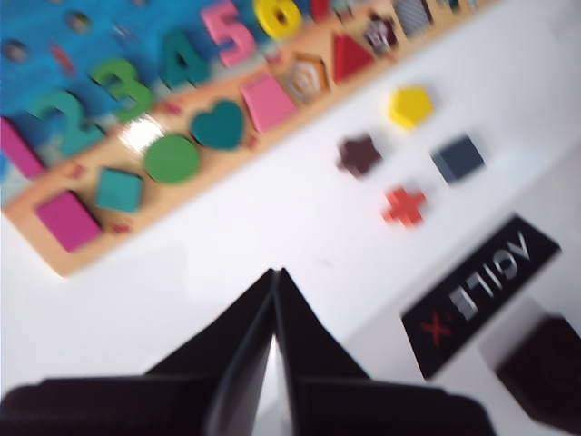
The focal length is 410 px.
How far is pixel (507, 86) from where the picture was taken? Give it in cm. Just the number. 44.5
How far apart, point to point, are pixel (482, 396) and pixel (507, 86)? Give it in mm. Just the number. 328
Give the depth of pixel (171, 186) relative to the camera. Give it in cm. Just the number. 33.4
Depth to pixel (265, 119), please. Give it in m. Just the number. 0.352
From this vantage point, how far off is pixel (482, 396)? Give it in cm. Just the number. 42.8
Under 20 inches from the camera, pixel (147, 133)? yes
